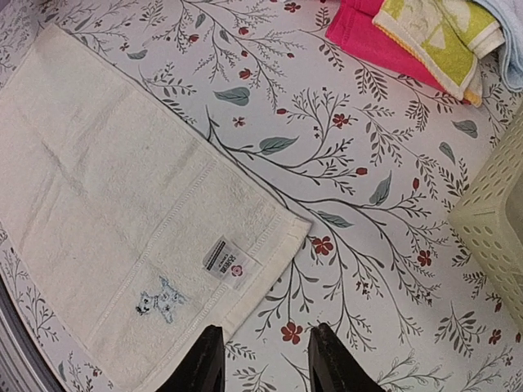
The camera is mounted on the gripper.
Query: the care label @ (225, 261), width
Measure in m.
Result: ~0.038 m
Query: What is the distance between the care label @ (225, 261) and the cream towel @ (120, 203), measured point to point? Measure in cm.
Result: ~11.2 cm
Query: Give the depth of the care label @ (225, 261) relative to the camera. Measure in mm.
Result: ~217 mm
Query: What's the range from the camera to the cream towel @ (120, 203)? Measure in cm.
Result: ~23.4 cm
